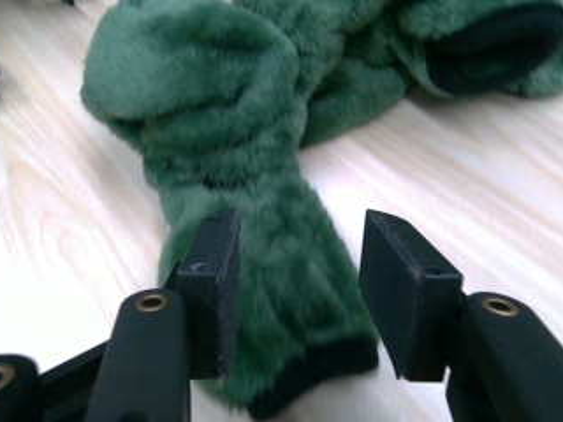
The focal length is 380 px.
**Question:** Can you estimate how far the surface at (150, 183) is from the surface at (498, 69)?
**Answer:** 15.5cm.

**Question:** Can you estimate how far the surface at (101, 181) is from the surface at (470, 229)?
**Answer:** 16.3cm.

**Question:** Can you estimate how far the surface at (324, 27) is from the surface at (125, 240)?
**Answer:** 11.9cm.

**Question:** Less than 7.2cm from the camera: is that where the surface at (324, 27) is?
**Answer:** No.

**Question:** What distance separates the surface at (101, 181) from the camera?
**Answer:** 17.2cm.

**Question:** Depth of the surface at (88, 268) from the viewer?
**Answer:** 15.2cm.

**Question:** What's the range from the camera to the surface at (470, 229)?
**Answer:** 16.1cm.

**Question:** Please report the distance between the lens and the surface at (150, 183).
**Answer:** 16.1cm.

